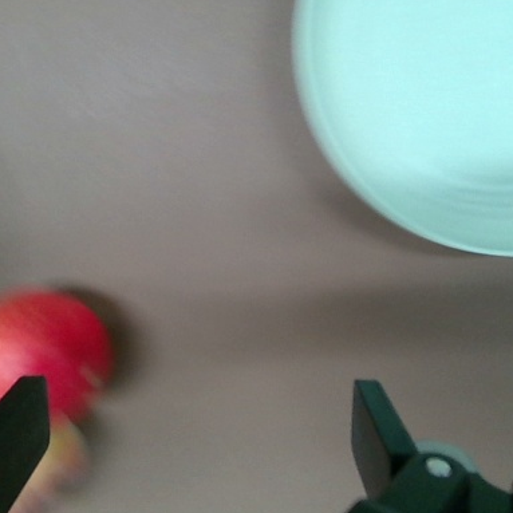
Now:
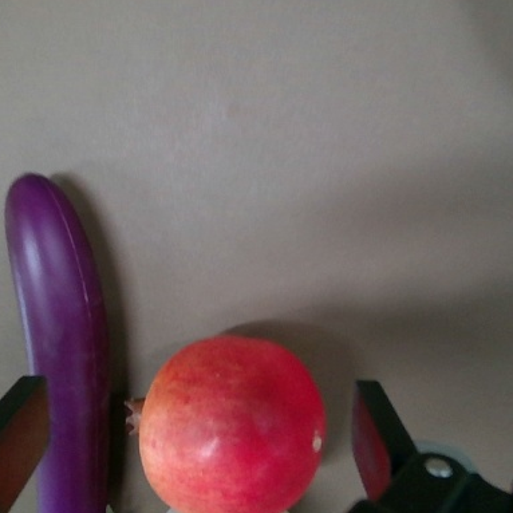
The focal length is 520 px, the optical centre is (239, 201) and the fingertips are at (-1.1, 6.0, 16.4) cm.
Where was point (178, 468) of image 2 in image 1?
out of view
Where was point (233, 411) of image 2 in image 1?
[32, 349]
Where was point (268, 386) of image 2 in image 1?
[63, 336]
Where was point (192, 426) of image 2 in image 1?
out of view
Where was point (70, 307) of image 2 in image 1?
out of view
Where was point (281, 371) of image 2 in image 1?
[78, 326]
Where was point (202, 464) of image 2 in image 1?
[1, 381]
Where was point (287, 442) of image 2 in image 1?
[69, 377]
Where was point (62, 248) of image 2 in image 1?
out of view
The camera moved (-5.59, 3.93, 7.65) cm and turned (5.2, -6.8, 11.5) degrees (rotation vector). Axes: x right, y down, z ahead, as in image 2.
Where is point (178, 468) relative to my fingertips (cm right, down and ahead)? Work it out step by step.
Same point in image 1: out of view, so can't triangulate
Estimated depth ≈ 19.8 cm
Right of the camera = (x - centre x) · depth / focal length = (178 - 239) · 19.8 / 520 = -2.3 cm
Down from the camera = (y - centre y) · depth / focal length = (468 - 201) · 19.8 / 520 = 10.2 cm
Offset = (right, down, depth) - fingertips = (-2.3, 10.2, 19.8) - (-1.1, 6.0, 16.4) = (-1.2, 4.2, 3.4) cm
Between the fingers? no
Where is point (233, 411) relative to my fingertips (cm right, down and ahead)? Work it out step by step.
Same point in image 1: (32, 349)
Lens distortion: small
Without the rotation = (32, 349) rotated by (-5.2, 6.8, -11.5) degrees = (132, 427)
Disparity in x = 132 - 233 = -101 px
Pixels from centre = 132 - 239 = -107 px
Depth = (focal length · move right - pixels from centre · move ahead) / disparity = (520 · (-5.59) - (-107) · 7.65) / (-101) = (-2906.8 - (-818.55)) / (-101) = -2088.25 / (-101) = 20.7 cm
Right of the camera = (x - centre x) · depth / focal length = (233 - 239) · 20.7 / 520 = -0.2 cm
Down from the camera = (y - centre y) · depth / focal length = (411 - 201) · 20.7 / 520 = 8.4 cm
Offset = (right, down, depth) - fingertips = (-0.2, 8.4, 20.7) - (-1.1, 6.0, 16.4) = (0.9, 2.4, 4.3) cm
Between the fingers? no
